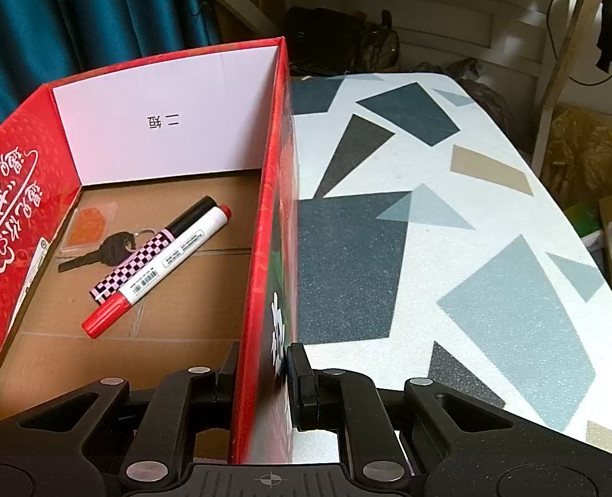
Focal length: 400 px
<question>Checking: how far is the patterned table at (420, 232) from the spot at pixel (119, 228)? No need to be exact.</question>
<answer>~25cm.</answer>
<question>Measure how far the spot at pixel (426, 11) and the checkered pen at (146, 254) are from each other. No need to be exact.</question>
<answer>~102cm.</answer>
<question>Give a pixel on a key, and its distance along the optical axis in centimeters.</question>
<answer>(107, 249), 30cm</answer>
